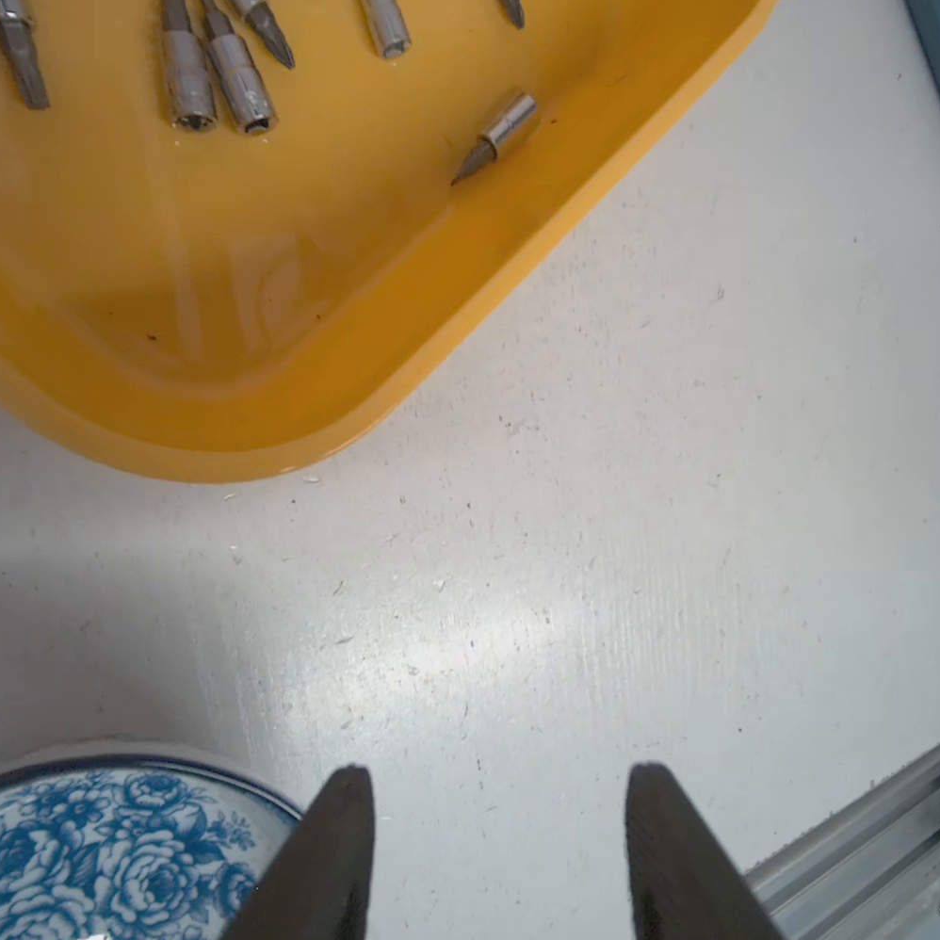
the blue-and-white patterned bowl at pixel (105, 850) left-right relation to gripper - Left
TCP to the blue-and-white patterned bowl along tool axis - 0.031 meters
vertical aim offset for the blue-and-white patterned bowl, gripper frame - Down by 0.076 meters
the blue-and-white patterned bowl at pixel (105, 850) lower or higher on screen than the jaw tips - Lower
